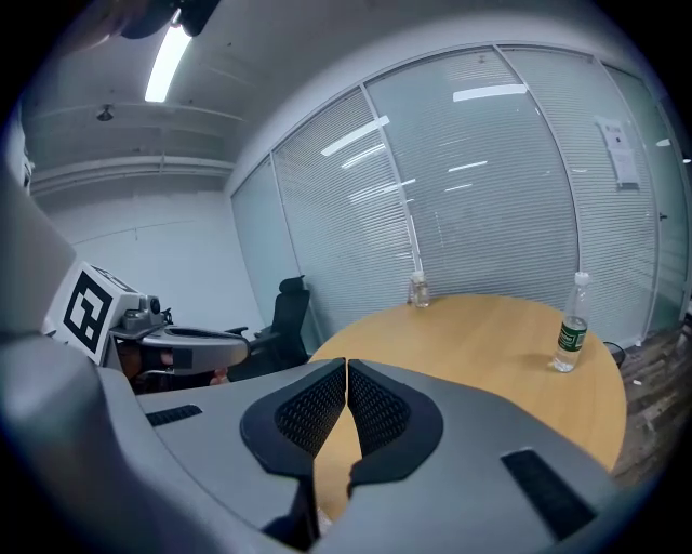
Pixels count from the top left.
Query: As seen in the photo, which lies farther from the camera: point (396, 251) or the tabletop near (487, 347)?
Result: point (396, 251)
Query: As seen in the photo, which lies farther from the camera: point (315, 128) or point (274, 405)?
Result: point (315, 128)
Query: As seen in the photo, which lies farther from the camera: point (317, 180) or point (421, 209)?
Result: point (317, 180)
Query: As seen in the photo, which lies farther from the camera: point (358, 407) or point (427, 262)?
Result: point (427, 262)
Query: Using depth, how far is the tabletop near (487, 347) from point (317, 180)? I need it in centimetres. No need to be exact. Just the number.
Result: 143
